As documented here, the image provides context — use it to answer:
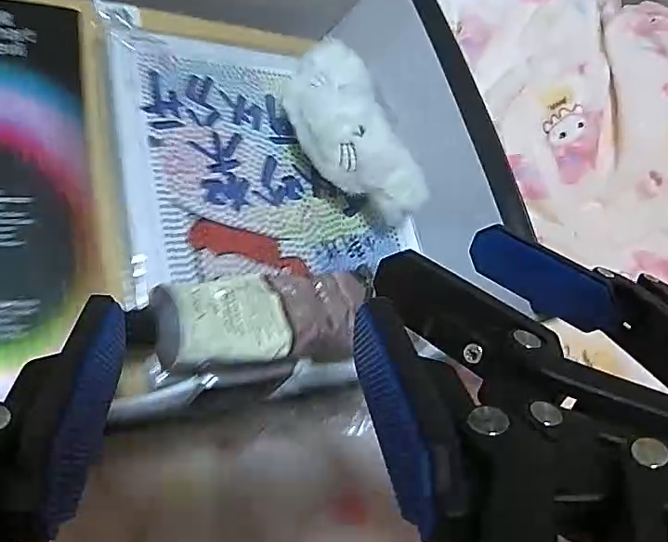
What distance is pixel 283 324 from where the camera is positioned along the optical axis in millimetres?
220

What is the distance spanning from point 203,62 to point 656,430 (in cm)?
25.4

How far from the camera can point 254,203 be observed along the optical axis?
26.1 centimetres

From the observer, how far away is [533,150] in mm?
457

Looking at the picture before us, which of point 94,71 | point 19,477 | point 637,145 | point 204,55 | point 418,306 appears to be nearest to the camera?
point 19,477

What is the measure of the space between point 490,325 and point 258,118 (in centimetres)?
18.7

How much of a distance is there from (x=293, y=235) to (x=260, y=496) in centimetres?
12.2

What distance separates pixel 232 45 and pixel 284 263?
124 mm

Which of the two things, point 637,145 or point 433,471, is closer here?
point 433,471

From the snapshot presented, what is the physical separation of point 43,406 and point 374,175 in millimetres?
221

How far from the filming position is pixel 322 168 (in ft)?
0.900

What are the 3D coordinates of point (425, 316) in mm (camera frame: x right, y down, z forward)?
(24, 12, 147)

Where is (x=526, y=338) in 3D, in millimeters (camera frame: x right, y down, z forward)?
(44, 16, 124)

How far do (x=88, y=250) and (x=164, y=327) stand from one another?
1.76 inches

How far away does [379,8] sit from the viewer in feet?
1.091

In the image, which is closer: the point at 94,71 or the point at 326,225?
the point at 94,71

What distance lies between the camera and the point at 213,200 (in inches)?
9.72

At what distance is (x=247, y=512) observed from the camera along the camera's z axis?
23.0cm

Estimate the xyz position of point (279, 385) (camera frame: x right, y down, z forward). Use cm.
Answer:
(-2.2, 4.8, 23.5)

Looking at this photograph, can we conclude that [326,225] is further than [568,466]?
Yes

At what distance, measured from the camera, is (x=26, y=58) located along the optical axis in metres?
0.204

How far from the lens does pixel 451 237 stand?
0.311 m

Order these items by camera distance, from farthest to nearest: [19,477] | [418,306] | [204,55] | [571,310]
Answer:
[204,55] > [571,310] > [418,306] > [19,477]
